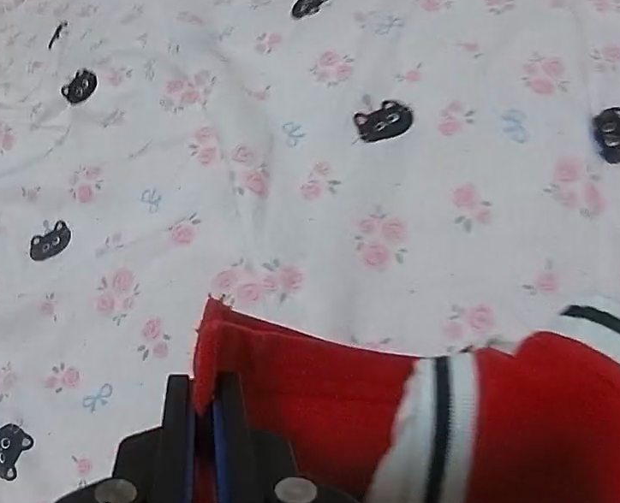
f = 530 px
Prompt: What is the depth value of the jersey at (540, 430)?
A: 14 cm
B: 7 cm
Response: A: 14 cm

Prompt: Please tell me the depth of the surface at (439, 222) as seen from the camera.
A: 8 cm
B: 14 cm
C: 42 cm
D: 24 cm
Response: D: 24 cm

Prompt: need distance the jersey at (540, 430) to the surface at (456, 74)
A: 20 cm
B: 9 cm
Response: A: 20 cm

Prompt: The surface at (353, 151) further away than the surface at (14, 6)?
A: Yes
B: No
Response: B: No

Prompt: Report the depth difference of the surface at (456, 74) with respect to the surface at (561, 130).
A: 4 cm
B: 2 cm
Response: A: 4 cm

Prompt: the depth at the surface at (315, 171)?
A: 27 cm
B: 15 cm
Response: A: 27 cm

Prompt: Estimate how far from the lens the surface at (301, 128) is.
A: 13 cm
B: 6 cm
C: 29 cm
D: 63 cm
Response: C: 29 cm

